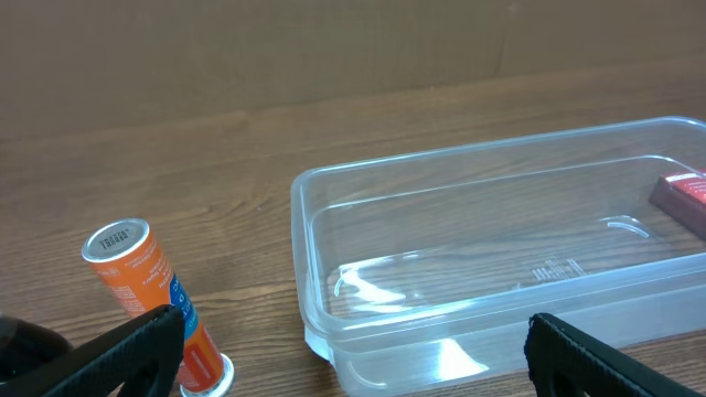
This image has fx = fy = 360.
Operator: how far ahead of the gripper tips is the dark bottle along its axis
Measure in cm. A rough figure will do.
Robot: roughly 7 centimeters
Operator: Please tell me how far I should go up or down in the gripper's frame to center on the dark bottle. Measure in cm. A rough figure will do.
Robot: down 8 centimeters
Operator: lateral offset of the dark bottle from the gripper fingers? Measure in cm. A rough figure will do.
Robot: left 17 centimeters
